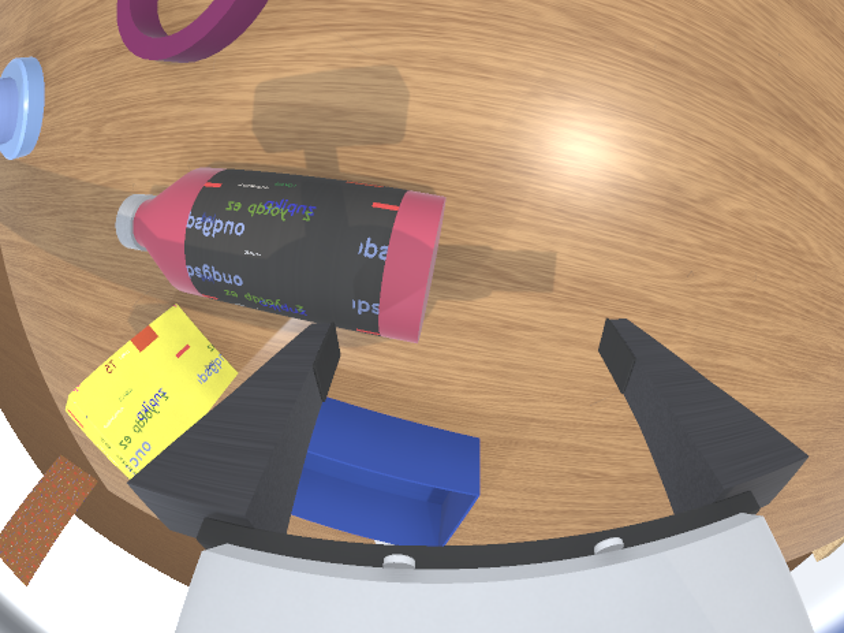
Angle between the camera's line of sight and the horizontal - 61 deg
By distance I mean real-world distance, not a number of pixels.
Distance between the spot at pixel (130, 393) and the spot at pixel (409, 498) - 8.5 inches
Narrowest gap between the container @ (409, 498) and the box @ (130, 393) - 1.1 inches
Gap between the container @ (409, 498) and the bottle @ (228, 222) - 3.1 inches
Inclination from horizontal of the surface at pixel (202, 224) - 26 deg
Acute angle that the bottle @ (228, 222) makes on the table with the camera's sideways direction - 9 deg
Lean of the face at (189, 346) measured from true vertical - 0 deg
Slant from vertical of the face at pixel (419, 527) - 0 deg
